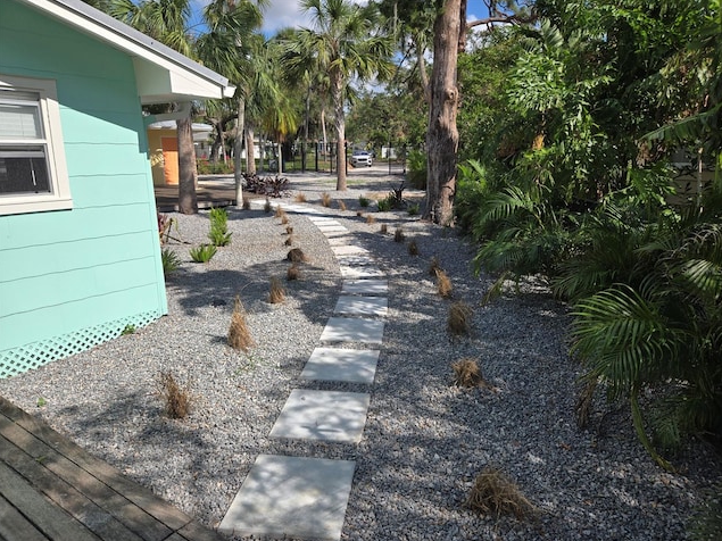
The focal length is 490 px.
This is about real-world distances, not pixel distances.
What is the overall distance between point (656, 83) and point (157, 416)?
16.9 feet

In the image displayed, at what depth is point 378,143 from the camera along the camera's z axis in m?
51.6

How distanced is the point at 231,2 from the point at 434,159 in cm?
698

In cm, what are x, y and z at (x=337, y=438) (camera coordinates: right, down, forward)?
(-15, 108, 317)

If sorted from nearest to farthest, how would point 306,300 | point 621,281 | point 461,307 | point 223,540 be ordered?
point 223,540, point 621,281, point 461,307, point 306,300

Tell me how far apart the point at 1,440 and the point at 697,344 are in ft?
13.3

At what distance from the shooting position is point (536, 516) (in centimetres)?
240

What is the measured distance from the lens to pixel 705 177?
23.8 feet

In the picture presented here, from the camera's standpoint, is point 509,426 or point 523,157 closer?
point 509,426

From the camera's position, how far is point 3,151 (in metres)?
4.06

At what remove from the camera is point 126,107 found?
480 centimetres

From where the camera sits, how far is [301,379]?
159 inches

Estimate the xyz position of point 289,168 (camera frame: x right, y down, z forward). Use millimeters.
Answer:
(-5301, -7523, 36275)

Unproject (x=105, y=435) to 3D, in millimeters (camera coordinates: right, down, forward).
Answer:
(-1667, 1078, 3193)

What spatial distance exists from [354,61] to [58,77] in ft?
42.6

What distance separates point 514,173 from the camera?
7093 mm

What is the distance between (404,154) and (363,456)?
28912 mm

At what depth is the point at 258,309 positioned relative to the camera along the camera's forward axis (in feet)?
18.8

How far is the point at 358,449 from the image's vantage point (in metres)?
3.05

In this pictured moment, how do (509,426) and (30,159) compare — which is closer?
(509,426)

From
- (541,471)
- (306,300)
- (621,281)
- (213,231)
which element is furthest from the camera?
(213,231)

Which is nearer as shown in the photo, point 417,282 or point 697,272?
point 697,272

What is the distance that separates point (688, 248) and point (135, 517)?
3.23 meters
